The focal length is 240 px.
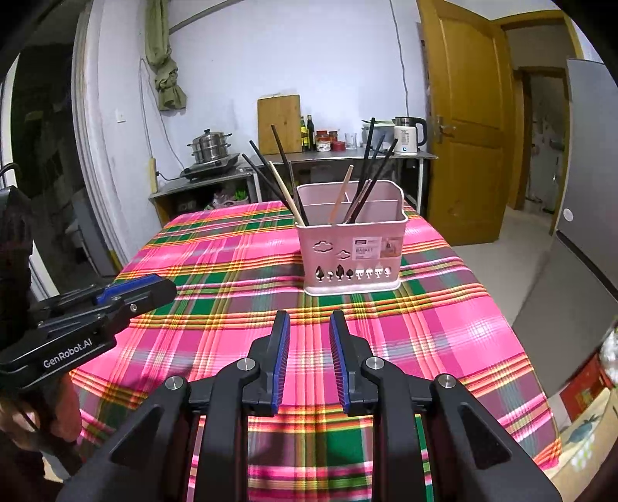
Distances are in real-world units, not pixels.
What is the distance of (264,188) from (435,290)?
137.1cm

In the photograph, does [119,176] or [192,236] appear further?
[119,176]

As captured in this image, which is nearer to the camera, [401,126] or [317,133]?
[401,126]

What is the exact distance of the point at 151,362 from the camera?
0.257m

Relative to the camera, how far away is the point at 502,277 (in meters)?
1.287

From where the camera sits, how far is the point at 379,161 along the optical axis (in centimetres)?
148.0

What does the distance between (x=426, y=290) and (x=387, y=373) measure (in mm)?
291

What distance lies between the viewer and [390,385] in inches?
2.67

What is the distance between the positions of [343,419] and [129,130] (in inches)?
66.58

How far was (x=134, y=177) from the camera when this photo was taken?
1.116 m

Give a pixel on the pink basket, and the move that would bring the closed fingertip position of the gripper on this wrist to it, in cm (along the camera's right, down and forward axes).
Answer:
(353, 241), offset (5.8, -5.9, 17.3)

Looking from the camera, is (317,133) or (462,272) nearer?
(462,272)

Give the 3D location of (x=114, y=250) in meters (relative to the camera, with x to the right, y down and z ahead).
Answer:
(-1.250, -0.062, 1.163)

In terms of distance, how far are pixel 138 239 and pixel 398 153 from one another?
1676 mm

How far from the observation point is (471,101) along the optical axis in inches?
41.02

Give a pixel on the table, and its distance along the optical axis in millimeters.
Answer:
[232,270], 427 millimeters

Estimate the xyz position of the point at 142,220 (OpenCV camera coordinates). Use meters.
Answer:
(-1.064, -0.251, 1.248)

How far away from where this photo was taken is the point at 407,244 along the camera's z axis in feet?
1.444

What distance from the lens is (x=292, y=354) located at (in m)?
0.265
